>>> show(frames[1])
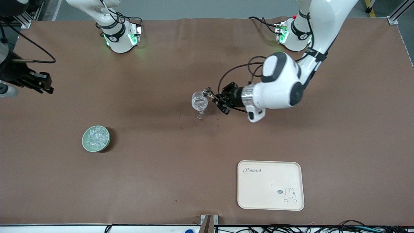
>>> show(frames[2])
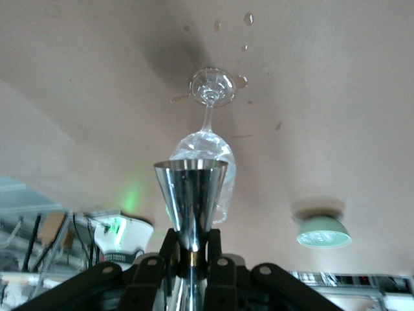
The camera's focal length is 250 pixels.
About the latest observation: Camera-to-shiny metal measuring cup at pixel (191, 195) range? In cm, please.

about 13.1 cm

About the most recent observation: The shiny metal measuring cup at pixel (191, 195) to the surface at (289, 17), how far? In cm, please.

about 24.9 cm

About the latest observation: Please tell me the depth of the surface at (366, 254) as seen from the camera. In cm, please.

about 91.7 cm

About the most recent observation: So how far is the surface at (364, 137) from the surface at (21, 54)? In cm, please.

about 54.3 cm

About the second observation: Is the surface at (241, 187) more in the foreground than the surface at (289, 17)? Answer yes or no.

no

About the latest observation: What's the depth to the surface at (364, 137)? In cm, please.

about 41.9 cm

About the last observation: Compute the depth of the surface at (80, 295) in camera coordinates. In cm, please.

about 9.5 cm

